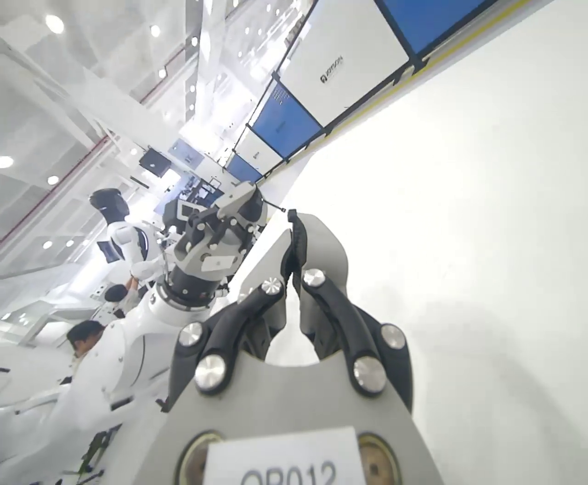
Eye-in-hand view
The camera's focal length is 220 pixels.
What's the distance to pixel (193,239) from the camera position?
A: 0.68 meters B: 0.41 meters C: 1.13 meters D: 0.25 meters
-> D
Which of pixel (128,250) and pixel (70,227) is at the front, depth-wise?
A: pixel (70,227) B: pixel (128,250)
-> B
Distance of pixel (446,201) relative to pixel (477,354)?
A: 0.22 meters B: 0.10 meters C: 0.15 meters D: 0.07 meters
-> C
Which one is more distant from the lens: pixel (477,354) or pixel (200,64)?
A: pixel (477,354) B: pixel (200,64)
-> B
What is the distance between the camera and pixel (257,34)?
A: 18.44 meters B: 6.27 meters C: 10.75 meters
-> B
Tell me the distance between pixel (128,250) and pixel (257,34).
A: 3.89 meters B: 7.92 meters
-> B
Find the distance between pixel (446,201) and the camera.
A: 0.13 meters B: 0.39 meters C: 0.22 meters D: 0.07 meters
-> C
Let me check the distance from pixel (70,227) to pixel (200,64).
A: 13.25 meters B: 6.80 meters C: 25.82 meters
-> B
